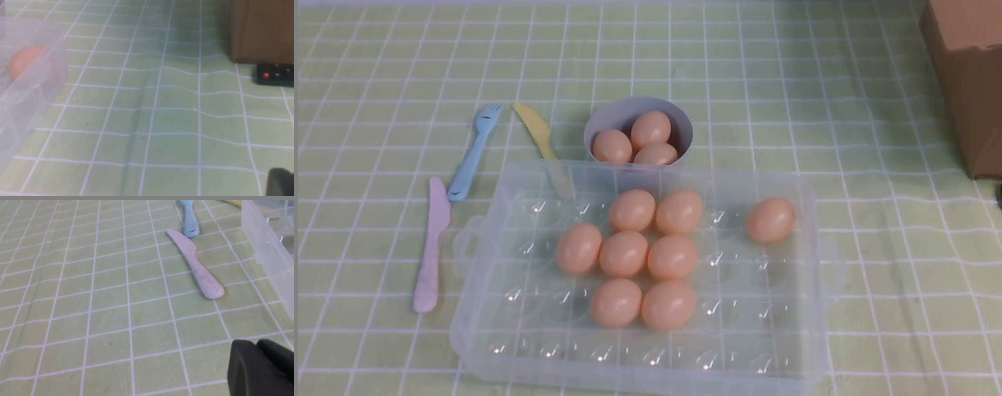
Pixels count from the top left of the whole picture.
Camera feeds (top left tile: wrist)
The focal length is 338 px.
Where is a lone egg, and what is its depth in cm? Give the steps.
Location: (25, 60)
Edges: (9, 72), (37, 45)
Apparent span = √((37 - 9)² + (72 - 45)²) = 39 px
Physical span ≈ 4.0 cm
Depth = focal length · physical span / apparent span = 338 · 4.0 / 39 = 34.7 cm
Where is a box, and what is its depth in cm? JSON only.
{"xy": [15, 106], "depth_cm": 28.2}
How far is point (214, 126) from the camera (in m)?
0.335
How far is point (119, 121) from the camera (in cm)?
34.2
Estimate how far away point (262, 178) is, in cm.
28.4
